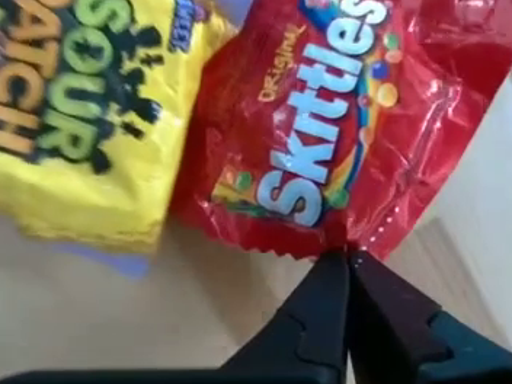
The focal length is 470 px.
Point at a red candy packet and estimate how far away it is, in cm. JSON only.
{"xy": [352, 82], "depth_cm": 10.9}
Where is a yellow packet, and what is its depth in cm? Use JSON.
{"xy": [50, 42], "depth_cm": 9.4}
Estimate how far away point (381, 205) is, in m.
0.111
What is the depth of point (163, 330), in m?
0.120
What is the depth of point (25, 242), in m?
0.110
